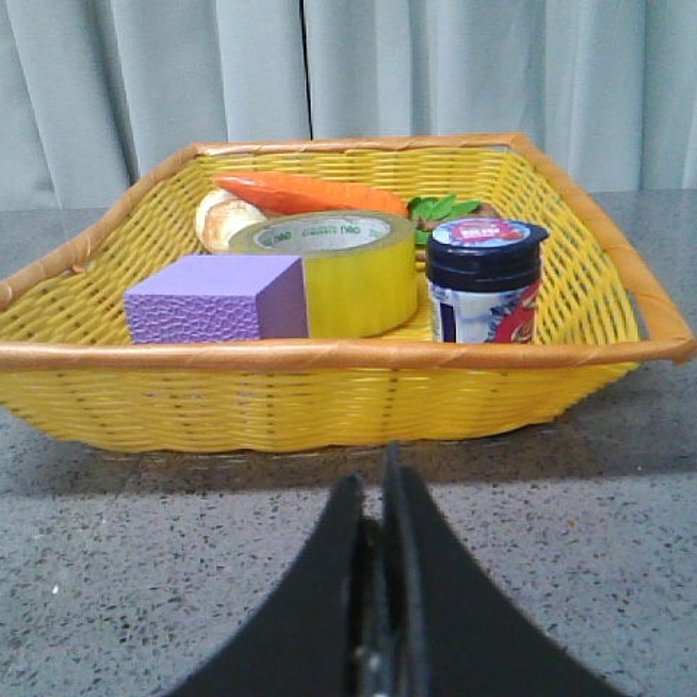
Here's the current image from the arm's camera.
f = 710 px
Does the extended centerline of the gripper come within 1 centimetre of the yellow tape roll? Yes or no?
No.
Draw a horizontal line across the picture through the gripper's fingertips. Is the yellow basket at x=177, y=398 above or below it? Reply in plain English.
The yellow basket at x=177, y=398 appears above the gripper's fingertips in the picture.
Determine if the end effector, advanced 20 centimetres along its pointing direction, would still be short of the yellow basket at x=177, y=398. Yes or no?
No.
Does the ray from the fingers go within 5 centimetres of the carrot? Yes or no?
No.
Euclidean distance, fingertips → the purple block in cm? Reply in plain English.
Roughly 19.1 centimetres.
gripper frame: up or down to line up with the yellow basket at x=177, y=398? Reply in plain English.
It's down.
